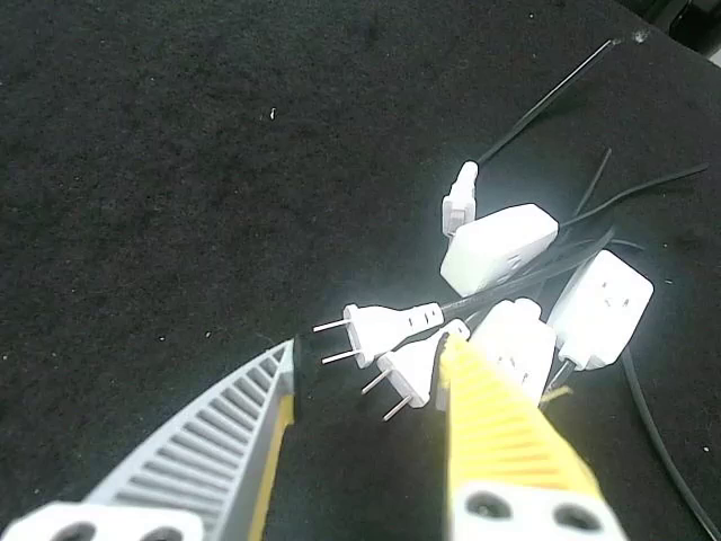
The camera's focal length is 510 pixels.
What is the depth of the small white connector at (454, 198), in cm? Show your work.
True size ≈ 1.4 cm
Opposite edges: (443, 198), (475, 200)
Size in pixels = √((475 − 443)² + (200 − 198)²) = 32 px
Depth = focal length × true size / size in pixels = 510 × 1.4 / 32 = 22.3 cm
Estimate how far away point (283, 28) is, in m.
0.274
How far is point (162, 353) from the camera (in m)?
0.191
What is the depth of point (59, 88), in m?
0.227
